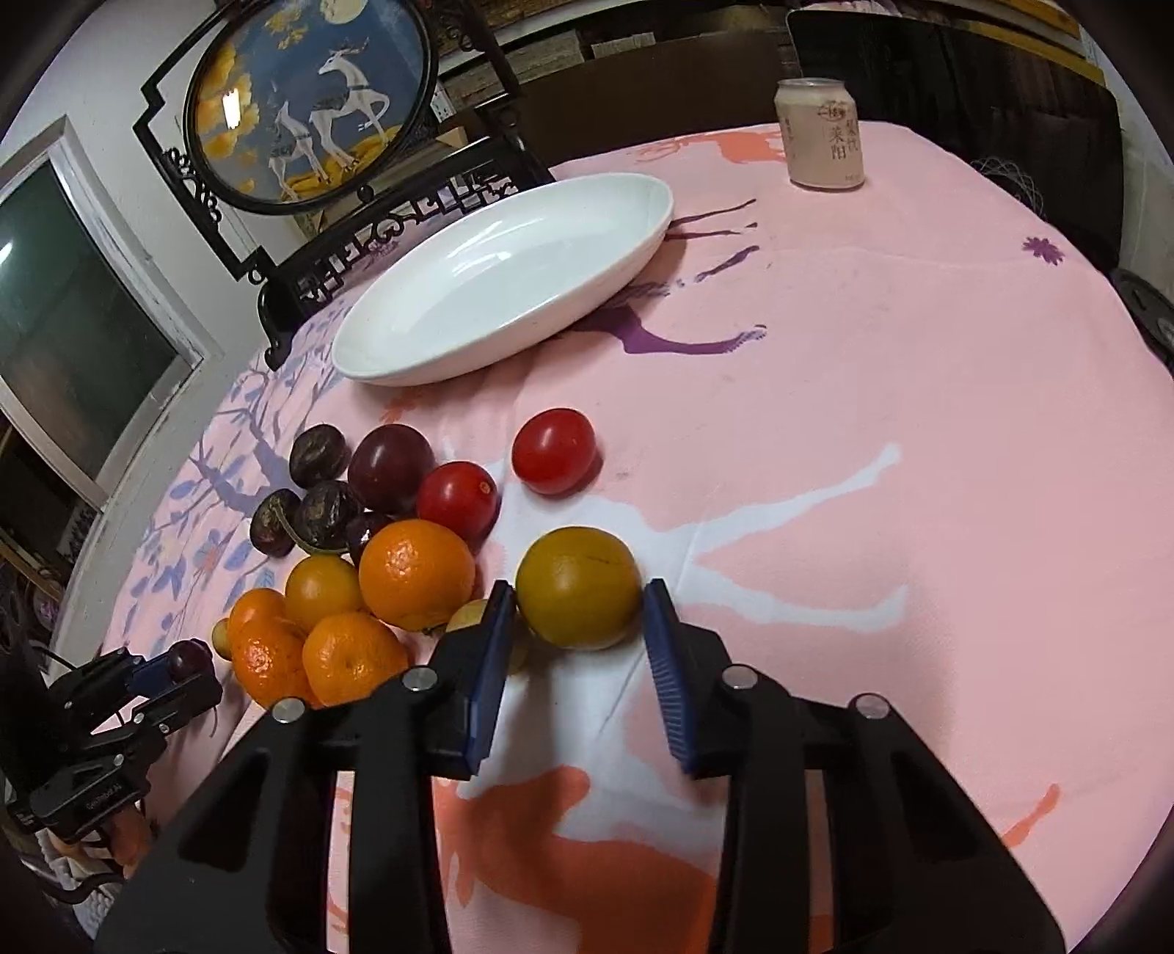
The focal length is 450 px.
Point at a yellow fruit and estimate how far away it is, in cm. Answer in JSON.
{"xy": [579, 599], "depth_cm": 11.1}
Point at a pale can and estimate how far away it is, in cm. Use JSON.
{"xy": [819, 136], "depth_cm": 22.0}
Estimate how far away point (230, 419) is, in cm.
42.3
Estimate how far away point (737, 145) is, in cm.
36.7
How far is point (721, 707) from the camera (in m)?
0.07
